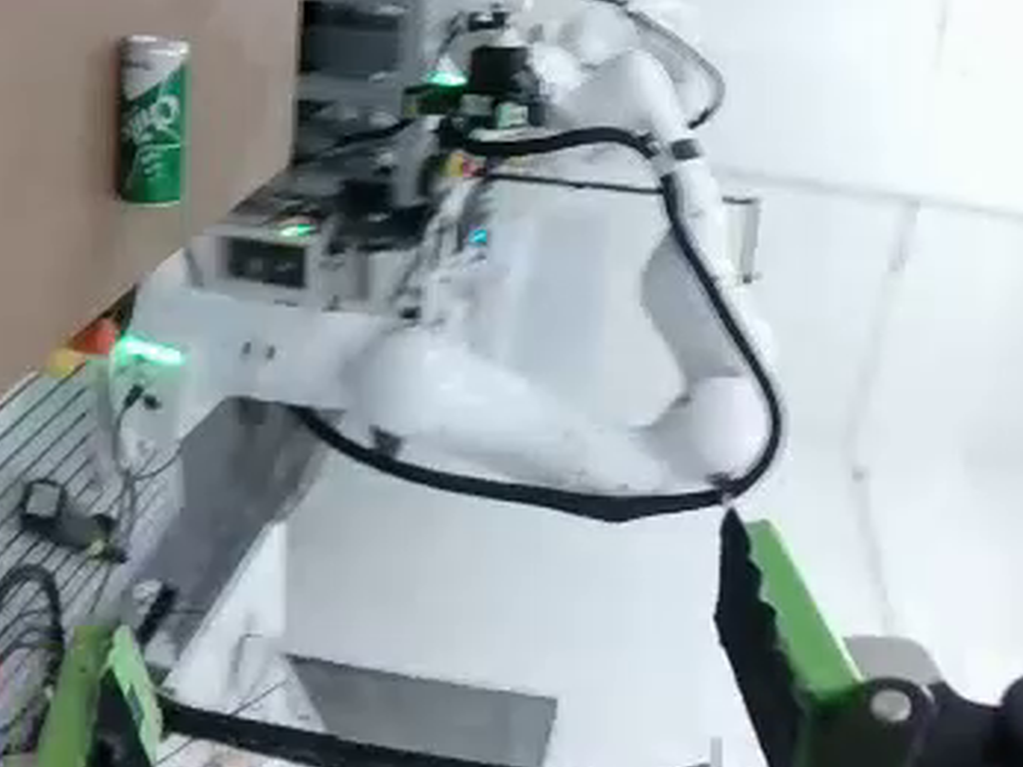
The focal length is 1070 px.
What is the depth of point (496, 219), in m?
3.29
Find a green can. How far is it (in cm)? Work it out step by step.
Pixel: (154, 66)
Opposite edges: (153, 36), (153, 205)
Size in pixels = 205 − 36 = 169 px
Physical size ≈ 13.6 cm
Depth = focal length × physical size / size in pixels = 1070 × 13.6 / 169 = 86.1 cm
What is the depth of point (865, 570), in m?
3.87
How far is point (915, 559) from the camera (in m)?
3.89
